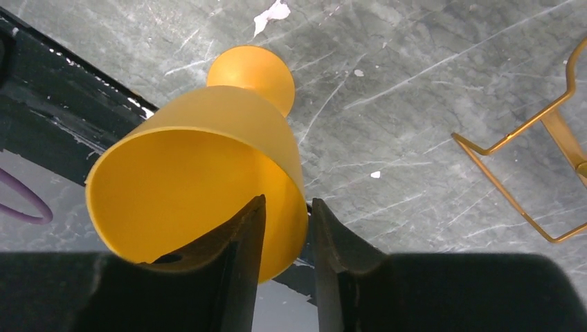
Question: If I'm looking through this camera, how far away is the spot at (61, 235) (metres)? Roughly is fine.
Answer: 0.34 metres.

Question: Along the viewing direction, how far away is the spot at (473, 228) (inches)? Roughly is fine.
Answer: 14 inches.

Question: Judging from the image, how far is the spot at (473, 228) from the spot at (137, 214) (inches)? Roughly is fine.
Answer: 14 inches.

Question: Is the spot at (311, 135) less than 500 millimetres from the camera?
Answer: Yes.

